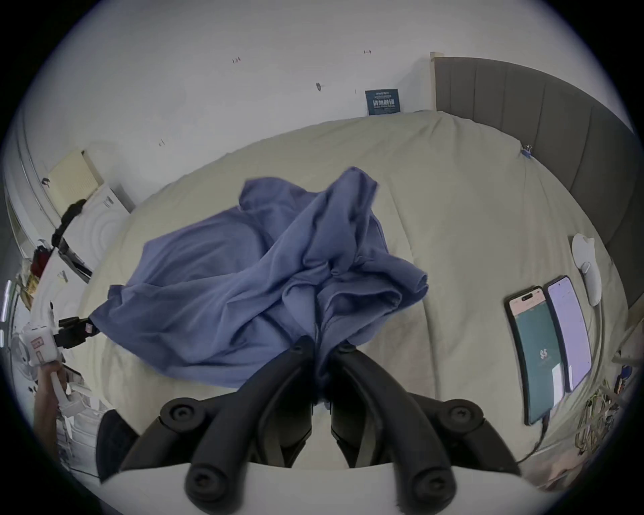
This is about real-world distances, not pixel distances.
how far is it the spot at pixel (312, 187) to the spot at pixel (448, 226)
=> 23.5 cm.
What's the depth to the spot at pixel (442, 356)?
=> 13.8 cm.
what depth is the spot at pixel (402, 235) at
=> 22.6 cm.
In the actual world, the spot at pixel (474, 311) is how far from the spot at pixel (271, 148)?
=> 70.8 cm.
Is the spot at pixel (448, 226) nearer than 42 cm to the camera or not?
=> Yes.
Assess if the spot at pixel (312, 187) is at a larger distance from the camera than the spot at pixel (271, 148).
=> No.
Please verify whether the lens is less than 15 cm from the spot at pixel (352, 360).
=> Yes.
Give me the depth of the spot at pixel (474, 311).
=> 15.1 cm.
